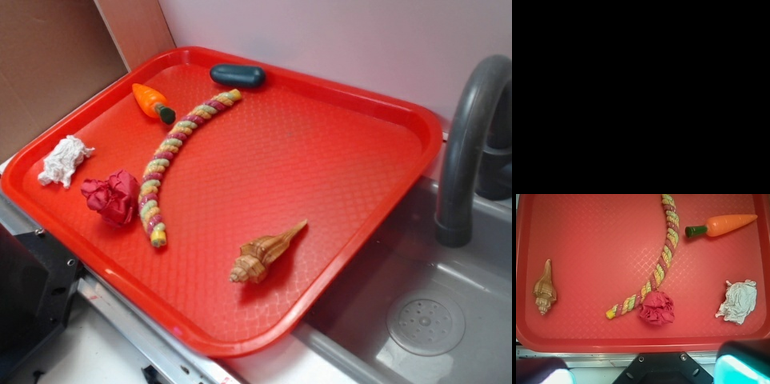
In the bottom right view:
The estimated depth of the white paper @ (737, 301) from the camera is two hundred sixty-four millimetres.
The z-distance from the camera to the red paper wad @ (656, 308) is two hundred fifty-five millimetres.
Going straight from the white paper @ (737, 301) to the toy carrot @ (725, 225) covers one hundred eighteen millimetres.
The photo places the seashell @ (545, 288) at a depth of two hundred seventy-six millimetres.
